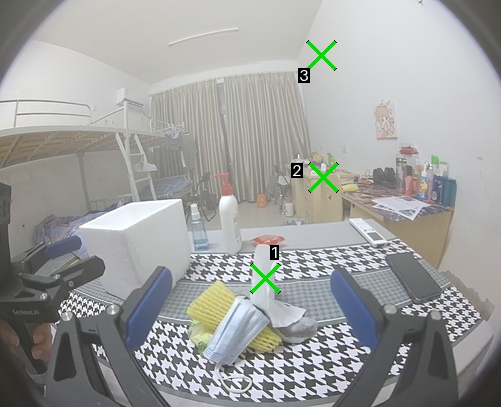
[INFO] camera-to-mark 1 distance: 22 cm
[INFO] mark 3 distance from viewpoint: 194 cm
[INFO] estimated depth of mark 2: 128 cm
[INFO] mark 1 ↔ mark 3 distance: 310 cm
